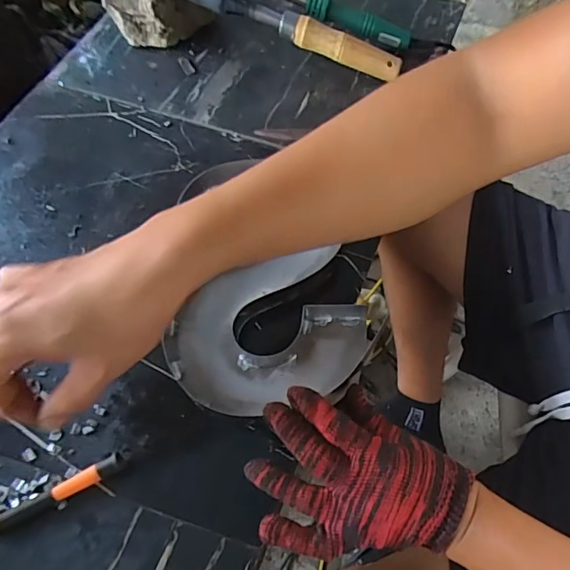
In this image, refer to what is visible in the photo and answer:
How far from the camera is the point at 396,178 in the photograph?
32.1cm

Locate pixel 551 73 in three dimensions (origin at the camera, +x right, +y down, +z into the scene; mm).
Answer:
(149, -117, 263)

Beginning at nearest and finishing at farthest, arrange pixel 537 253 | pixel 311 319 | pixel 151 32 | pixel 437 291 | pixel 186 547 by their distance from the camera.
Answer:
pixel 186 547, pixel 311 319, pixel 537 253, pixel 151 32, pixel 437 291

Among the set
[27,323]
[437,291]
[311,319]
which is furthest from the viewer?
[437,291]

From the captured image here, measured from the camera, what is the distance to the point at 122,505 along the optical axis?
369 millimetres

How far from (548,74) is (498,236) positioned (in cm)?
30.3

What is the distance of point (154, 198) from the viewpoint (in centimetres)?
51.4

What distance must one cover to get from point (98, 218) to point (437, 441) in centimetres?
63.3

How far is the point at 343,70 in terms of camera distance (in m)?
0.583

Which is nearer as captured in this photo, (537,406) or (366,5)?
(537,406)

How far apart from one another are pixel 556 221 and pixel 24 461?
569mm

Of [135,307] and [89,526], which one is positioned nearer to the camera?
[135,307]

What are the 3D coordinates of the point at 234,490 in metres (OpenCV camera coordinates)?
(-0.037, 0.157, 0.369)

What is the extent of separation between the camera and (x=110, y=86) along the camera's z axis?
0.601 meters

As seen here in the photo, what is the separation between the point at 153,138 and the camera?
555mm

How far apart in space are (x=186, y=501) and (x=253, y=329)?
0.148 metres

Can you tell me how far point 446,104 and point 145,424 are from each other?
0.322 m

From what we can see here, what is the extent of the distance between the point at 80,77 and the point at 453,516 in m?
0.594

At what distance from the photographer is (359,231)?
34.5 cm

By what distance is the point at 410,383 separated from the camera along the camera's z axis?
2.575 feet

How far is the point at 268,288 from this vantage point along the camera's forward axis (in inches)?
17.89

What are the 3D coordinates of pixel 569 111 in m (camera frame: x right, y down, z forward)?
(0.163, -0.099, 0.267)

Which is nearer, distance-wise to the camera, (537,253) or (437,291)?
(537,253)
